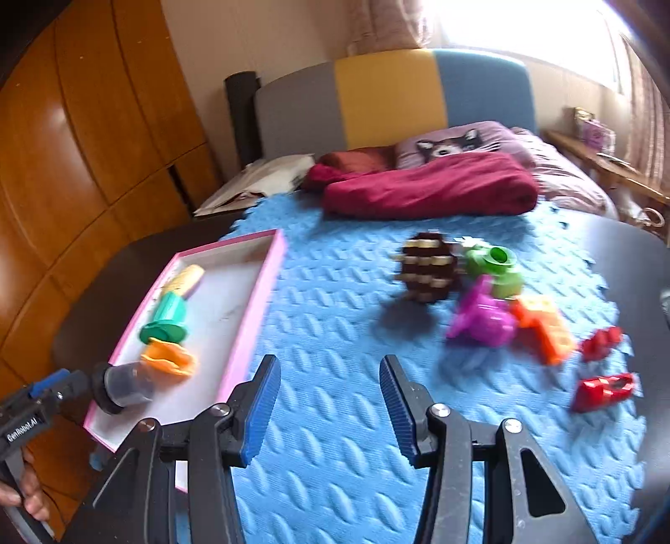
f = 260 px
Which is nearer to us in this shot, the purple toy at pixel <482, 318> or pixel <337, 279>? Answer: the purple toy at pixel <482, 318>
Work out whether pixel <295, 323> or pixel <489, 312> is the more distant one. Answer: pixel <295, 323>
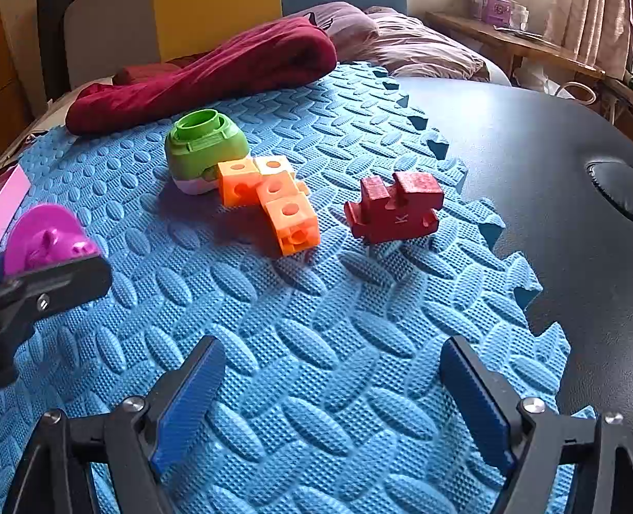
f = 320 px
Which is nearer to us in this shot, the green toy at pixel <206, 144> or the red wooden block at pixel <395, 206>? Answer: the red wooden block
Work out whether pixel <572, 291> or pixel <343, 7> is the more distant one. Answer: pixel <343, 7>
